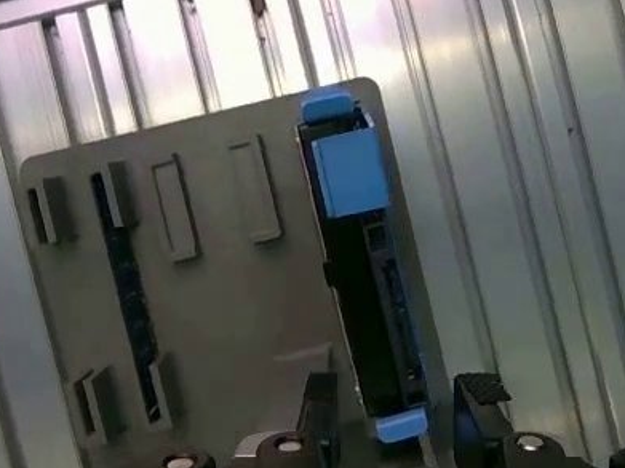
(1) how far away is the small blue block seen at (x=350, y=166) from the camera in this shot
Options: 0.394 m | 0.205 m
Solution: 0.205 m
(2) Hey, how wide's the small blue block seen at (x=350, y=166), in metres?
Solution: 0.021 m
